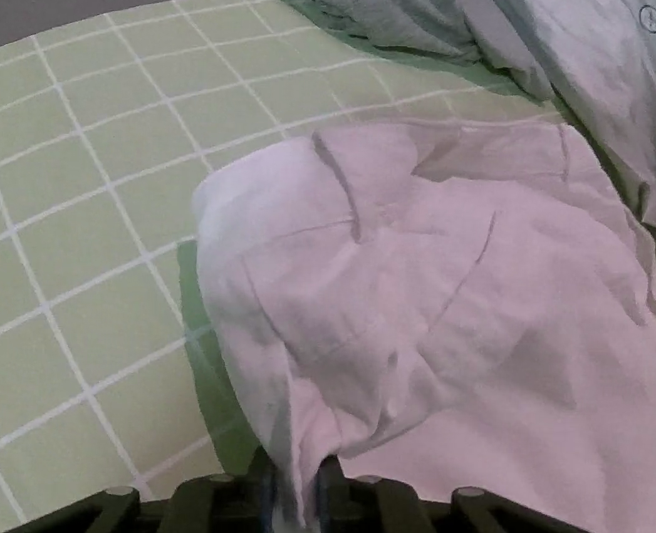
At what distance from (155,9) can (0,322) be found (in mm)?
206

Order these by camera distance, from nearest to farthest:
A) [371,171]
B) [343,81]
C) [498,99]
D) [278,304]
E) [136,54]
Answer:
[278,304] < [371,171] < [136,54] < [343,81] < [498,99]

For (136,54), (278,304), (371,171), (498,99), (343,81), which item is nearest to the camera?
(278,304)

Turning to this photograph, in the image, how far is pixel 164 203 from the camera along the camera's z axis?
0.646 ft

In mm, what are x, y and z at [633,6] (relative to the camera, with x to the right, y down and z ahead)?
(287, -257, 323)

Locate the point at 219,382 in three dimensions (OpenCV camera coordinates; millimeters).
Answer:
(-42, 45, 175)

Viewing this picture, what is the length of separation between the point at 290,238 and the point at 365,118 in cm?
14.9

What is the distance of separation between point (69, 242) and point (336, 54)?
20.2 cm

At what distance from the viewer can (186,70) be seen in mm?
233

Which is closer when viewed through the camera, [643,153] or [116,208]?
[116,208]

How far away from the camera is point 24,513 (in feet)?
0.41

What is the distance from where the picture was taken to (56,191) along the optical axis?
17.8cm

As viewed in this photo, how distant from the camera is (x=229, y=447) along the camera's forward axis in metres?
0.17

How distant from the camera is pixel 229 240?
0.14m

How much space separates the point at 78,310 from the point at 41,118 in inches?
4.05

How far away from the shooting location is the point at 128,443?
5.99 inches

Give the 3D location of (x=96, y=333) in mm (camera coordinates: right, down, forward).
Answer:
(-89, 24, 163)

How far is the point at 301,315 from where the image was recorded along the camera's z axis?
135 millimetres

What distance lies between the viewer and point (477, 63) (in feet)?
1.15

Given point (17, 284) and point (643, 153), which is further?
point (643, 153)

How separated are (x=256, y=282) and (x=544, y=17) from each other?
39.2cm

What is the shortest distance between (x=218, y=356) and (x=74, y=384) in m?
0.06

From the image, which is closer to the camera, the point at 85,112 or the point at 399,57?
the point at 85,112
